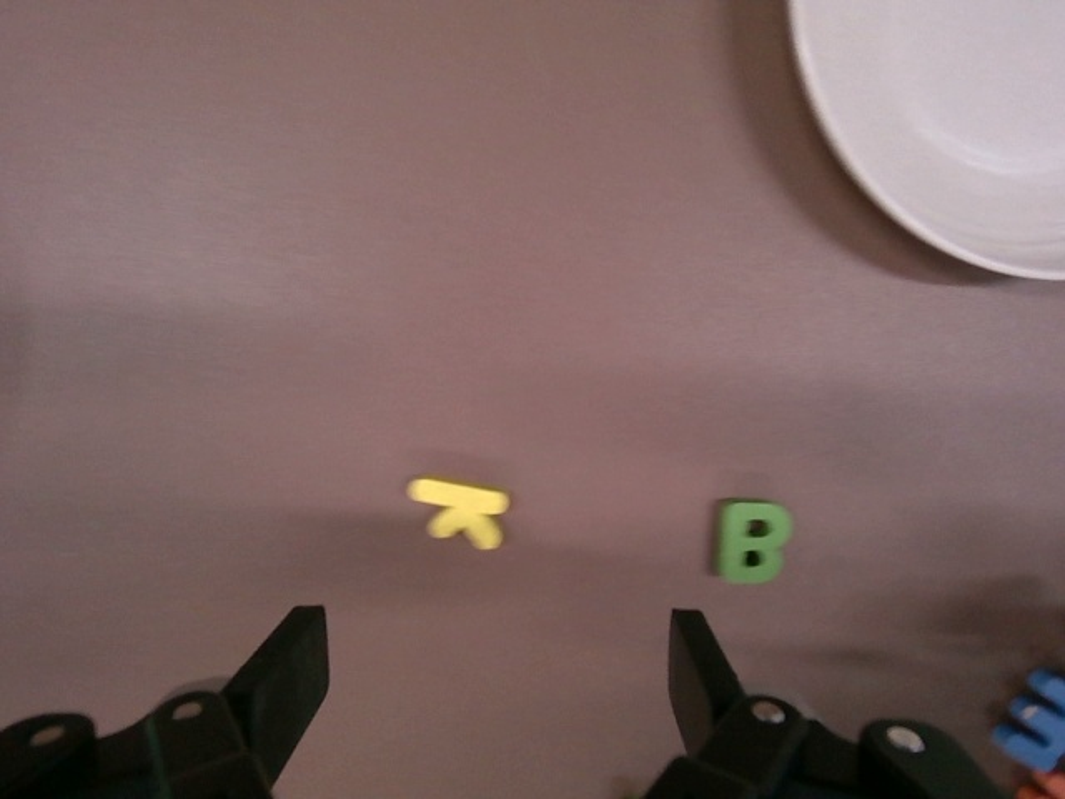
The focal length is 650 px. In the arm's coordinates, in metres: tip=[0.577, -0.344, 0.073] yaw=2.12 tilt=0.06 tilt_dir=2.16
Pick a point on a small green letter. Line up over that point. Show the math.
Small green letter: at (752, 528)
Spot straight below the gripper: (497, 553)
Error right in the picture ≈ 0.097 m
Error up in the picture ≈ 0.007 m
Picture right, in the arm's axes = (cos(yaw), sin(yaw)) = (cos(2.12), sin(2.12)) = (-0.522, 0.853)
Picture up, in the arm's axes = (-sin(yaw), cos(yaw)) = (-0.853, -0.522)
Move = error right × picture right + error up × picture up = 0.097 × (-0.522, 0.853) + 0.007 × (-0.853, -0.522) = (-0.057, 0.079) m
Goal = tip + move = (0.577, -0.344) + (-0.057, 0.079) = (0.520, -0.265) m
Distance to move = √((-0.057)² + 0.079²) = 0.097 m
Lined up already (within 0.02 m)? 0.097 ≥ 0.02, so no
